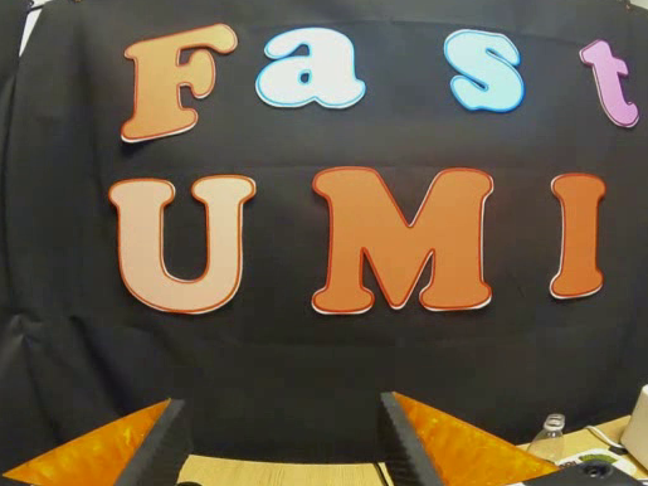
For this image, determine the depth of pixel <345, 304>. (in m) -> Roughly 0.711 m
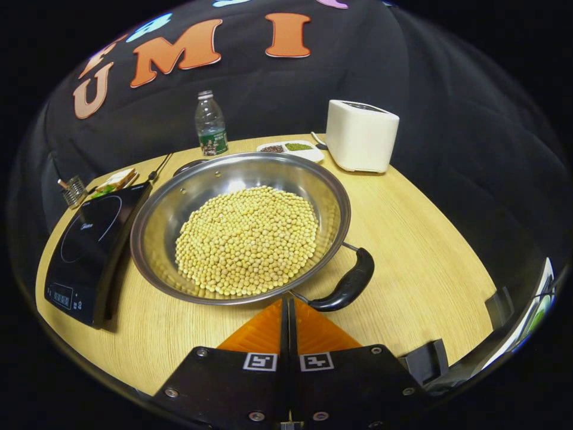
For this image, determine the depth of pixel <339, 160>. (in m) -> Roughly 0.367 m
